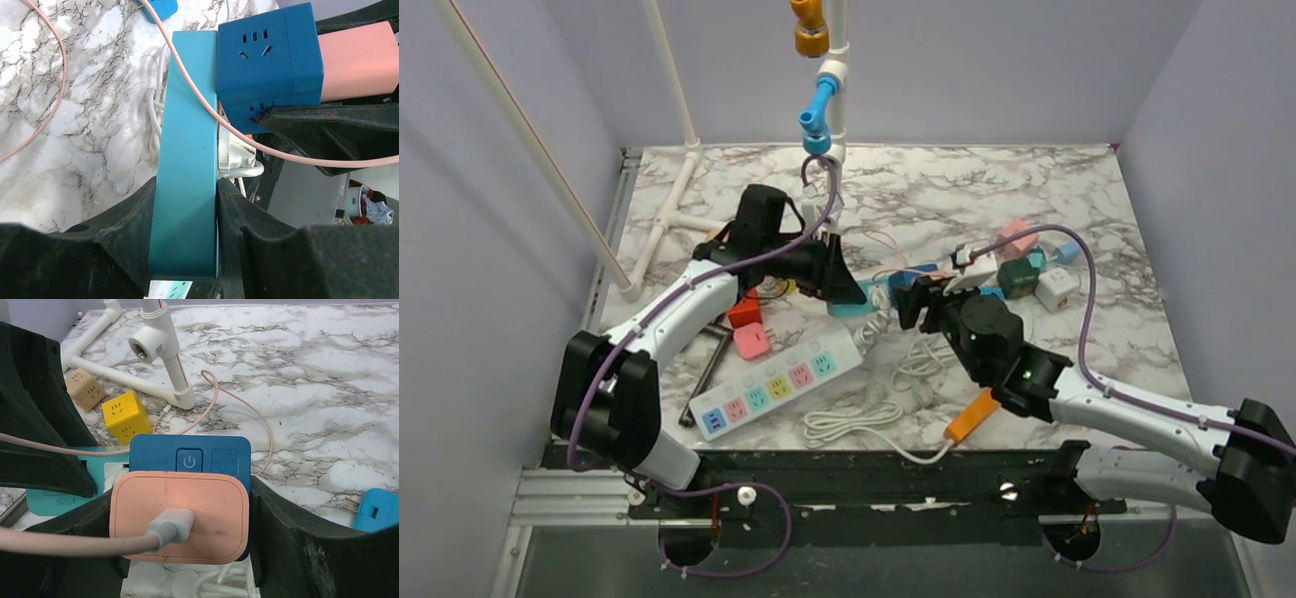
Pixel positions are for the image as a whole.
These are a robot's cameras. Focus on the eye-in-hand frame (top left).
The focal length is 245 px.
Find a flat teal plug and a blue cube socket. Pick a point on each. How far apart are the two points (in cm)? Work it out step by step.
Flat teal plug: at (187, 156), depth ≈ 13.0 cm
Blue cube socket: at (268, 56), depth ≈ 13.8 cm
Offset in the image plane ≈ 7.3 cm
Depth offset = 13.8 - 13.0 = 0.8 cm
Distance = √(offset in the image plane² + depth offset²) = √(7.3² + 0.8²) = 7.3 cm
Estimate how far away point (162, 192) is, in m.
0.123
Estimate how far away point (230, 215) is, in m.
0.088
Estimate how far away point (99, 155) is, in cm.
28.5
